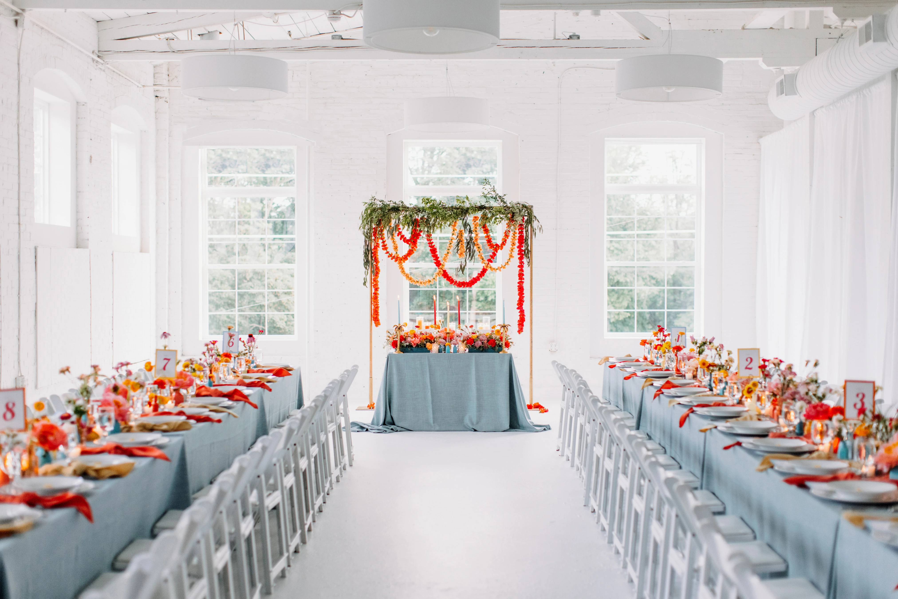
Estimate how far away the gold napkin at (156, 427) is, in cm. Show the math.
Edge pixels: (120, 427), (191, 425)
Physical size ≈ 38.6 cm
Apparent size = sqrt((191 - 120)^2 + (427 - 425)^2) = 71 px
Focal length ≈ 800 px
Depth = focal length * physical size / apparent size = 800 * 38.6 / 71 = 434.9 cm
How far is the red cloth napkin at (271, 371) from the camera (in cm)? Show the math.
Edge pixels: (247, 372), (289, 372)
Physical size ≈ 36.8 cm
Apparent size = 289 - 247 = 42 px
Depth = focal length * physical size / apparent size = 800 * 36.8 / 42 = 701.0 cm
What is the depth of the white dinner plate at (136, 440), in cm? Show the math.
Edge pixels: (103, 441), (167, 438)
Physical size ≈ 32.2 cm
Apparent size = sqrt((167 - 103)^2 + (441 - 438)^2) = 64 px
Depth = focal length * physical size / apparent size = 800 * 32.2 / 64 = 402.5 cm
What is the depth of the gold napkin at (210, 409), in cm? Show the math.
Edge pixels: (178, 405), (238, 415)
Physical size ≈ 37.9 cm
Apparent size = sqrt((238 - 178)^2 + (415 - 405)^2) = 61 px
Depth = focal length * physical size / apparent size = 800 * 37.9 / 61 = 497.0 cm
